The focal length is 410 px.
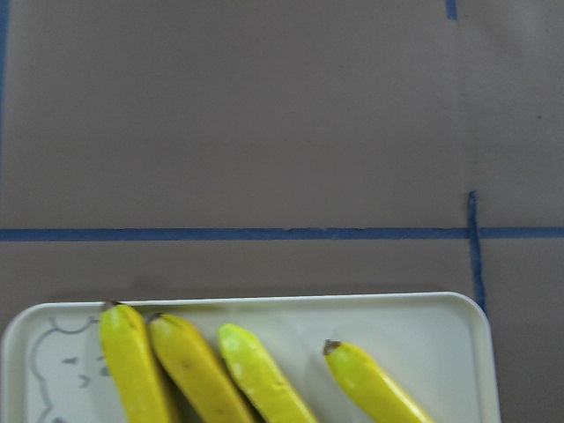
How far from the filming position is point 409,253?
1.163ft

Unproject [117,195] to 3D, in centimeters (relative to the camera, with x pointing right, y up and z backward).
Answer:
(-13.6, 1.5, -33.8)

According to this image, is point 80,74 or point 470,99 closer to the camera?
point 80,74

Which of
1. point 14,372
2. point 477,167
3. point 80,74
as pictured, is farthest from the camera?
point 477,167

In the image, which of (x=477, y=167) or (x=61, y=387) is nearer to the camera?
(x=61, y=387)

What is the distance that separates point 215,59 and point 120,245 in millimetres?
180

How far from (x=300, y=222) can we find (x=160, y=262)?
120 millimetres

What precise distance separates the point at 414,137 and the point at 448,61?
0.276 feet

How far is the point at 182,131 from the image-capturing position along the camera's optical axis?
1.151ft

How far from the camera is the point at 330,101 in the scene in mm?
367

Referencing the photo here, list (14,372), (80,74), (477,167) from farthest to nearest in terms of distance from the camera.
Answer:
(477,167), (80,74), (14,372)

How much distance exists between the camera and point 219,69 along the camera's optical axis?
1.187 ft

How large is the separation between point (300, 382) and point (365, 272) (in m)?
0.104

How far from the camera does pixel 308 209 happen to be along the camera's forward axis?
0.352m

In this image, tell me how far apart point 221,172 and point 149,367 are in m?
0.162

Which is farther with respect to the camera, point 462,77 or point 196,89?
point 462,77

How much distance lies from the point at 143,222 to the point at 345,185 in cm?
17.3

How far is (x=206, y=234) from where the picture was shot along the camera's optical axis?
34.1 cm

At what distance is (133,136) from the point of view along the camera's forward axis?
0.346 meters

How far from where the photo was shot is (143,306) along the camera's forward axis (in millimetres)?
323

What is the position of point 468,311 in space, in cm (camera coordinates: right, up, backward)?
(15.7, -8.2, -34.5)

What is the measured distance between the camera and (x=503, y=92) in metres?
0.385

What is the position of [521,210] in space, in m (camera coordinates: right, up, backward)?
(0.216, 0.003, -0.370)
